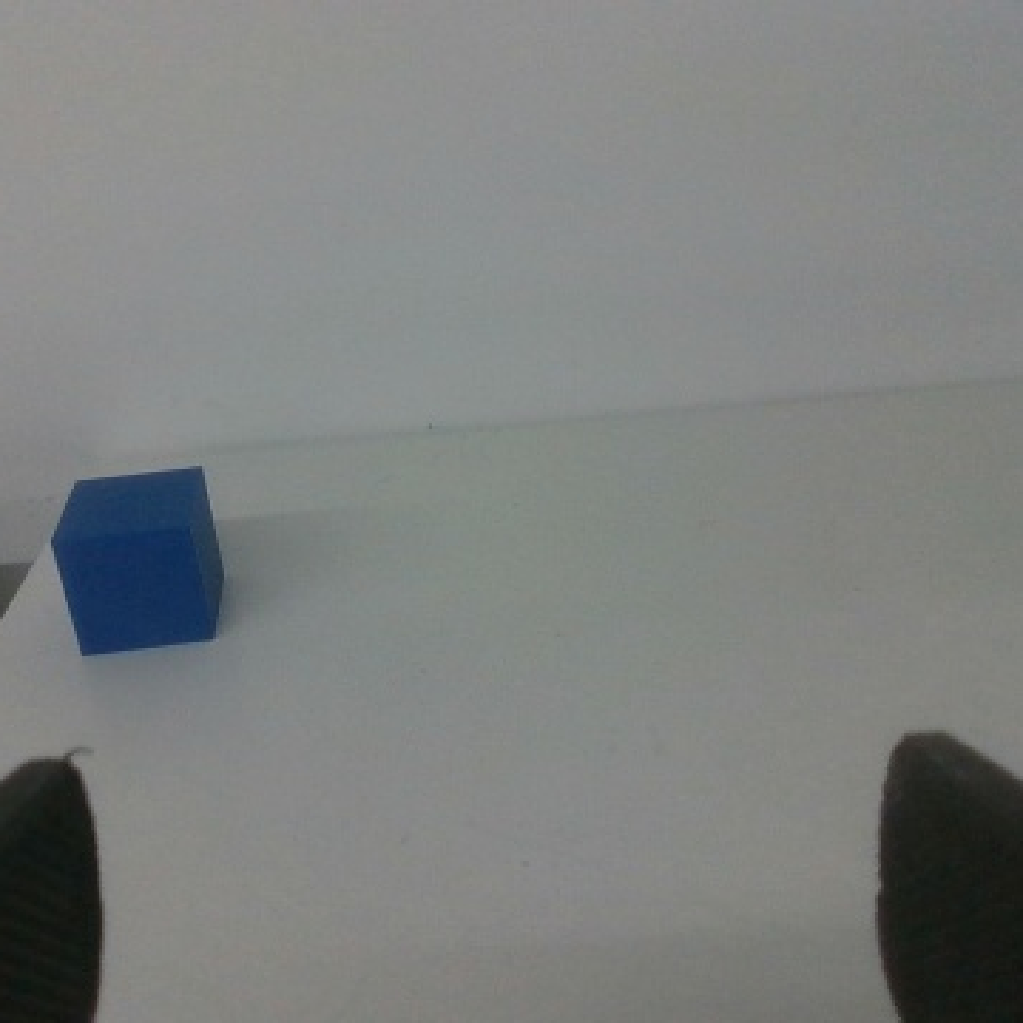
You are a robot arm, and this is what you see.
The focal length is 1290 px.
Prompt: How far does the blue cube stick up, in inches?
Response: 2.0 inches

